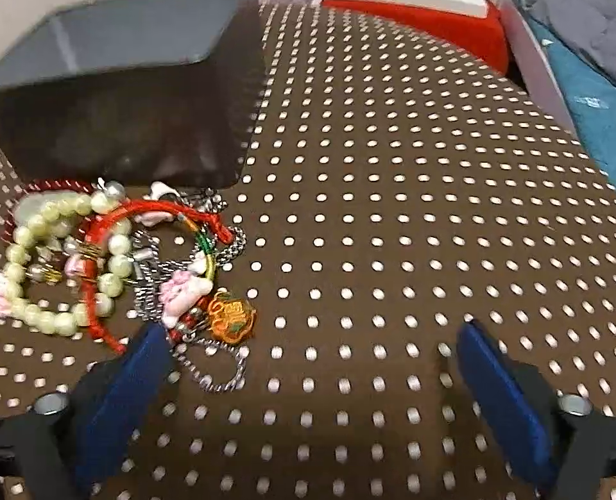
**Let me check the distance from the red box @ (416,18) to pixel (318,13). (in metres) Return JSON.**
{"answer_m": 1.023}

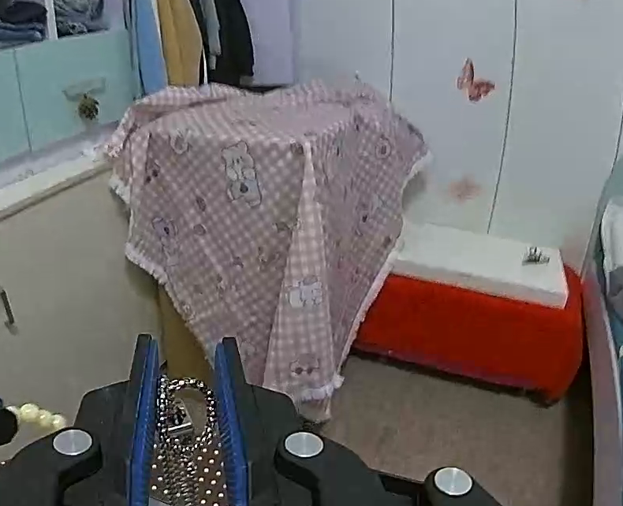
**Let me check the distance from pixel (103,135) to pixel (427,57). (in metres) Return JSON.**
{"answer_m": 0.994}

